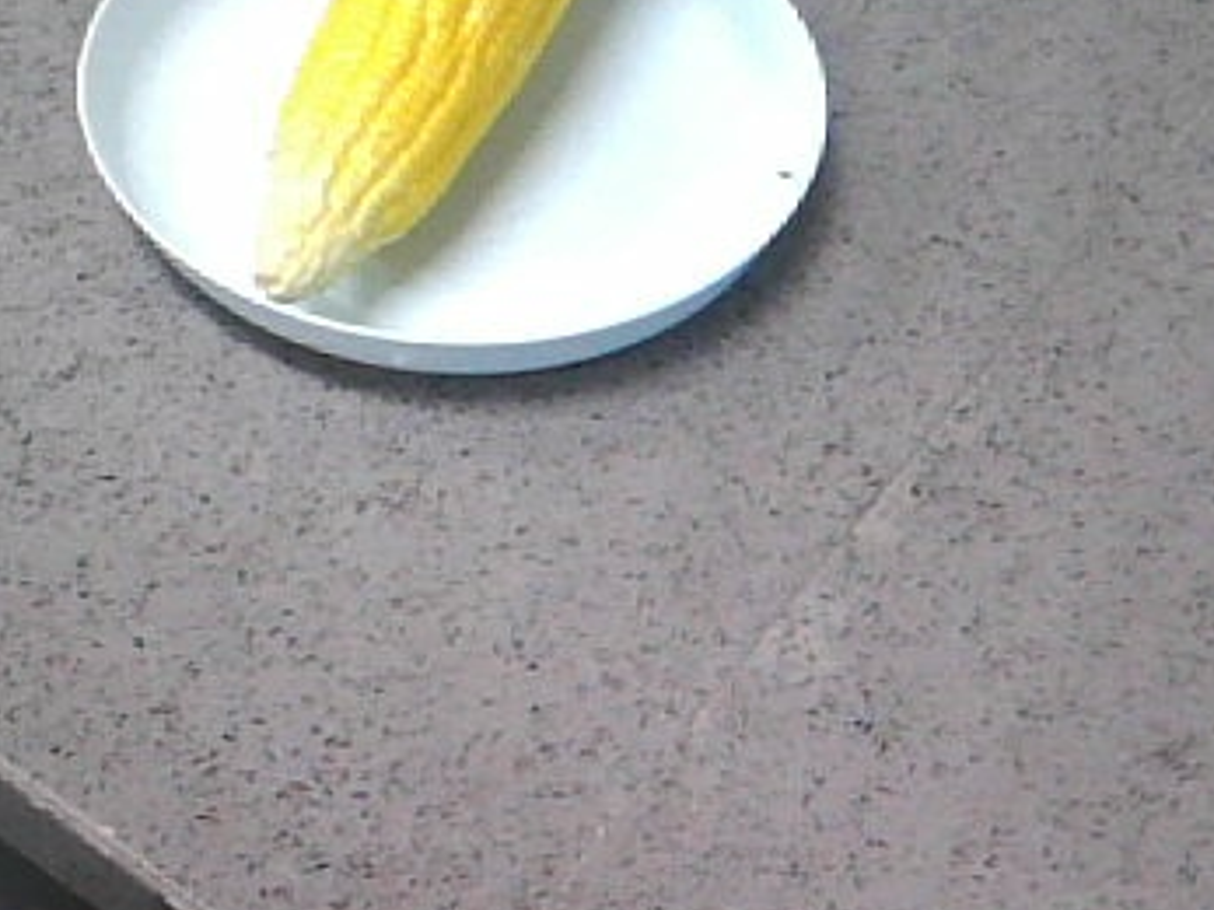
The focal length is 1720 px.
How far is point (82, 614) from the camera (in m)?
0.358
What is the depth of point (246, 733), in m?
0.346
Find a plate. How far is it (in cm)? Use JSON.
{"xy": [655, 152], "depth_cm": 44.4}
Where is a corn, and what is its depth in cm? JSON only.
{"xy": [453, 1], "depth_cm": 39.6}
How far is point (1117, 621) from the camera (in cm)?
37.7
